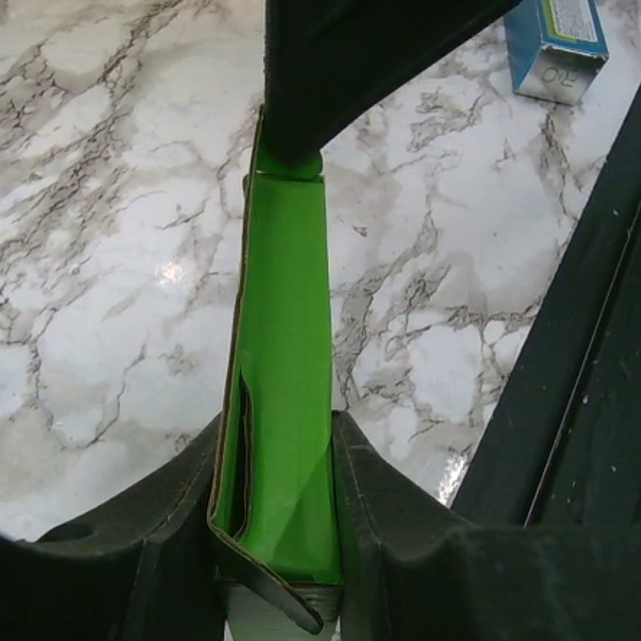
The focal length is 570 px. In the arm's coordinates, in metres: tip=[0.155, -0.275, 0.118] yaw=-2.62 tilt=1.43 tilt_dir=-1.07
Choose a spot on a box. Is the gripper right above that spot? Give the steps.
Box: pixel (557, 47)
Spot straight below the gripper: (284, 425)
Offset right in the image ≈ 0.183 m
Offset up in the image ≈ 0.315 m
Image right, in the arm's axes = (cos(yaw), sin(yaw)) = (cos(-2.62), sin(-2.62)) = (-0.867, -0.498)
Image up, in the arm's axes = (-sin(yaw), cos(yaw)) = (0.498, -0.867)
Move = offset right * image right + offset up * image up = 0.183 * (-0.867, -0.498) + 0.315 * (0.498, -0.867) = (-0.002, -0.364) m
Goal = tip + move = (0.155, -0.275) + (-0.002, -0.364) = (0.153, -0.639) m
Distance to move = sqrt((-0.002)^2 + (-0.364)^2) = 0.364 m
Lined up (within 0.02 m)? 0.364 >= 0.02, so no
